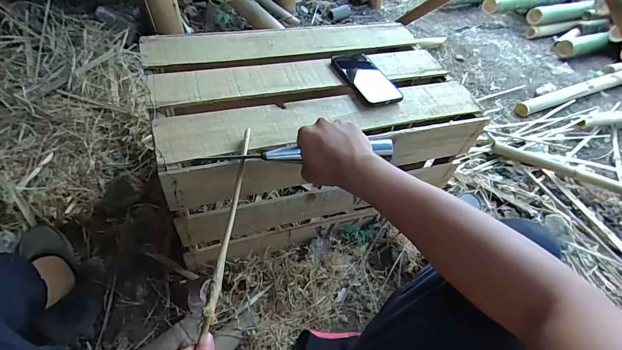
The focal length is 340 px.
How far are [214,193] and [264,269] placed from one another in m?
0.235

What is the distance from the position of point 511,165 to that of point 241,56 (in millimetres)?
909

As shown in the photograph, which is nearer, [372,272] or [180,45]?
[180,45]

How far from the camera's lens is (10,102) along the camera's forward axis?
92.3cm

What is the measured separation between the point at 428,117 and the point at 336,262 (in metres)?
0.350

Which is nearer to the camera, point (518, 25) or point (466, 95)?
point (466, 95)

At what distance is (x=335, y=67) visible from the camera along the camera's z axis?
2.227ft

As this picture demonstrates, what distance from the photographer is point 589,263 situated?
884 mm

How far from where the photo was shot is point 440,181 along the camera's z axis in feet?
2.524

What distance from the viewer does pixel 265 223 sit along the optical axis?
0.674m

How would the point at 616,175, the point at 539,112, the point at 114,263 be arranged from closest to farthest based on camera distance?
the point at 114,263, the point at 616,175, the point at 539,112

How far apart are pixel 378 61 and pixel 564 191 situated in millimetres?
754

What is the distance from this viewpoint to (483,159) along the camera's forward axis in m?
1.086

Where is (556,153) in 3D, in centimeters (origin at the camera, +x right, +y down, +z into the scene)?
(82.2, -7.3, 115.3)

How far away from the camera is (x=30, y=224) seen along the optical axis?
767 mm

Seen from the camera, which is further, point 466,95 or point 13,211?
point 13,211

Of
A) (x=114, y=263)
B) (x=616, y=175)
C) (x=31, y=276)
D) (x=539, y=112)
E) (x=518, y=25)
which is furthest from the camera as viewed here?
(x=518, y=25)

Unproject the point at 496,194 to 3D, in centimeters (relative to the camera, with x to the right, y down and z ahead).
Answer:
(51.4, 5.5, 95.5)

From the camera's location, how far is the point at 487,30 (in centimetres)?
179.1

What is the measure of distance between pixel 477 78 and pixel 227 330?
1375 mm

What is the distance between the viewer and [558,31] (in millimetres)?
1779

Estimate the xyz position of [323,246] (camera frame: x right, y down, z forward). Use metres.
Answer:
(0.028, 0.160, 0.768)

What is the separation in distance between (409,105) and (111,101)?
33.41 inches
